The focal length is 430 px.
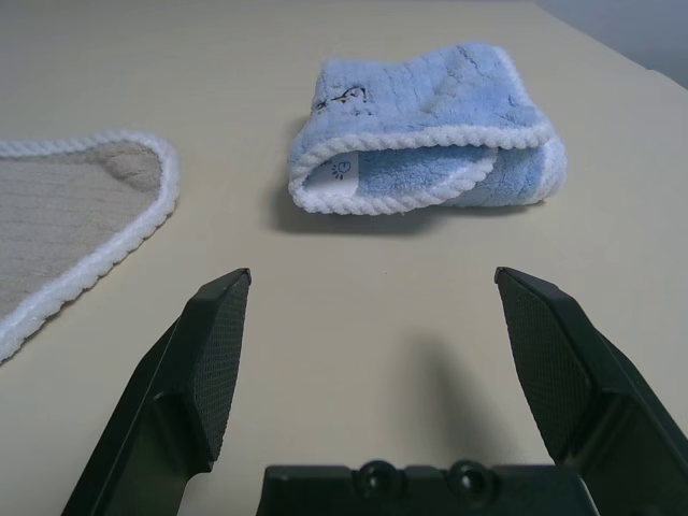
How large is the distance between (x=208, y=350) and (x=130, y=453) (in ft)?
0.084

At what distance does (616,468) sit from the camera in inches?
2.98

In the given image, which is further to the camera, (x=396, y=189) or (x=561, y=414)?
(x=396, y=189)

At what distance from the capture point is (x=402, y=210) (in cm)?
19.0

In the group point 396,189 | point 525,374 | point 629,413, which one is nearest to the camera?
point 629,413

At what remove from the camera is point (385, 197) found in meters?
0.188

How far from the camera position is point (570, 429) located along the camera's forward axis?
0.274 feet

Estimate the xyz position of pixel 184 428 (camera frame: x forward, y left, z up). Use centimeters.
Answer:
(8.2, 3.0, -3.3)

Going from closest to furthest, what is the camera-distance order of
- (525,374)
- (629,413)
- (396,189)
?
(629,413) → (525,374) → (396,189)

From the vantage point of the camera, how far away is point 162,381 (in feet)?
0.259

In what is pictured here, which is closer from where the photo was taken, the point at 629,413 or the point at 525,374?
the point at 629,413

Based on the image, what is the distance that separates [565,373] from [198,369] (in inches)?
2.92

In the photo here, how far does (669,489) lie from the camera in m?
0.066

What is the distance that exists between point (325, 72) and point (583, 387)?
23.3cm

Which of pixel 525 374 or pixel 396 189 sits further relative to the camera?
pixel 396 189

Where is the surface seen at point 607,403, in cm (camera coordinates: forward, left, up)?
(7.5, -4.8, -2.6)

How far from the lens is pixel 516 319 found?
114 millimetres

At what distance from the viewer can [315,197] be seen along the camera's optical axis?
0.626 feet

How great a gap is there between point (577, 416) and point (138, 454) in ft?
0.263

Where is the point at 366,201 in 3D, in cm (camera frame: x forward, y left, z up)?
(19.0, -1.2, 2.5)

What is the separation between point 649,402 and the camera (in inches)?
2.82

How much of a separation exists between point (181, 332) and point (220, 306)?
11 millimetres
